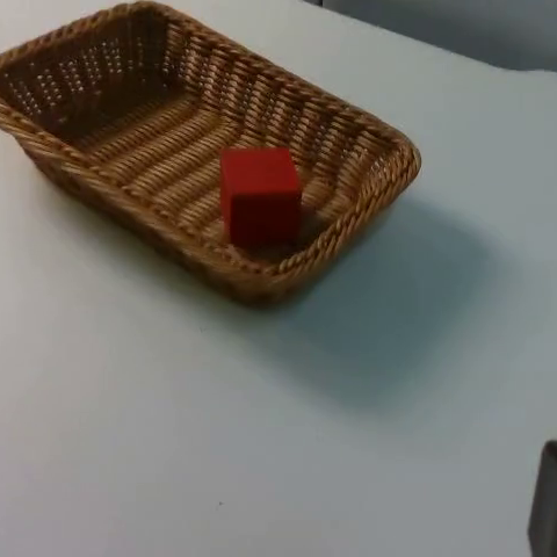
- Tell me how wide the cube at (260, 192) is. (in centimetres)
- 5.8 centimetres
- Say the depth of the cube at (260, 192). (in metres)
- 0.492 metres
